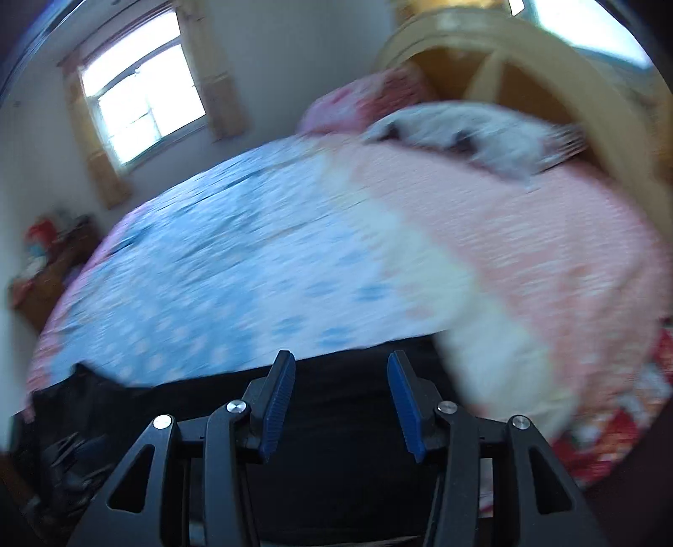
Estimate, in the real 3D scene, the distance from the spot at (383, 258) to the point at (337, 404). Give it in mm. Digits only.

174

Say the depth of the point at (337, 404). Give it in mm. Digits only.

161

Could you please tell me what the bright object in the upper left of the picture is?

It is a window with daylight coming through it.

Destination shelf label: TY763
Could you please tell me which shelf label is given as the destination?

The destination shelf label is TY763.

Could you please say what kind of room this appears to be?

It appears to be a bedroom.

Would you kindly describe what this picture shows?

A two-fingered gripper with blue pads is held in front of a large bed covered with blue, white and pink bedding, with pillows by the headboard, dark fabric near the gripper and a bright curtained window behind.

